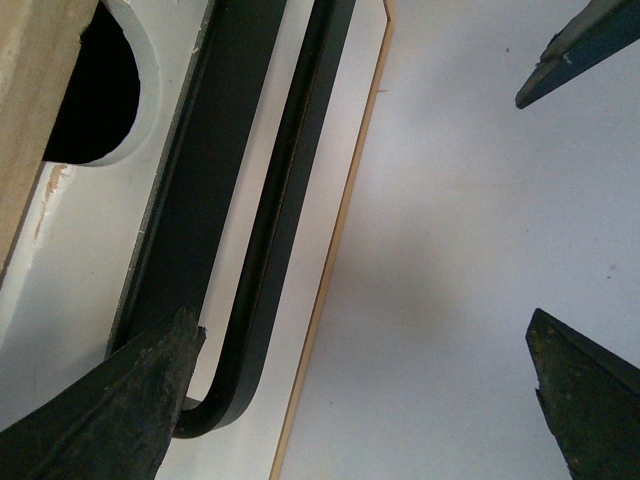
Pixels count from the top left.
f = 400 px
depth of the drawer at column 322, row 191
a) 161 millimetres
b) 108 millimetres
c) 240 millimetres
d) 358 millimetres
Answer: c) 240 millimetres
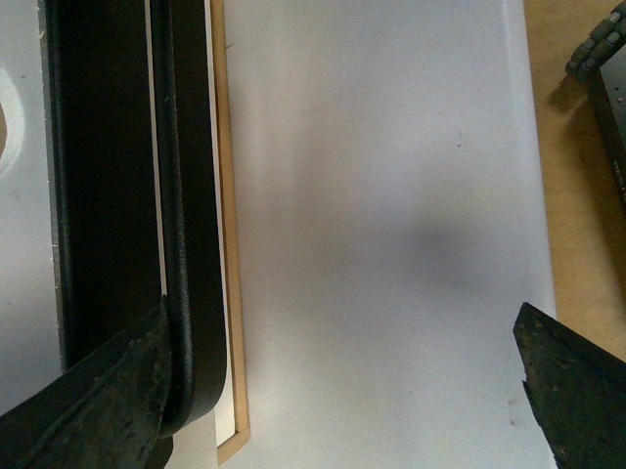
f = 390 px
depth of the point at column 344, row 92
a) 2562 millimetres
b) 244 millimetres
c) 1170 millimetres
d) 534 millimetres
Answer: b) 244 millimetres
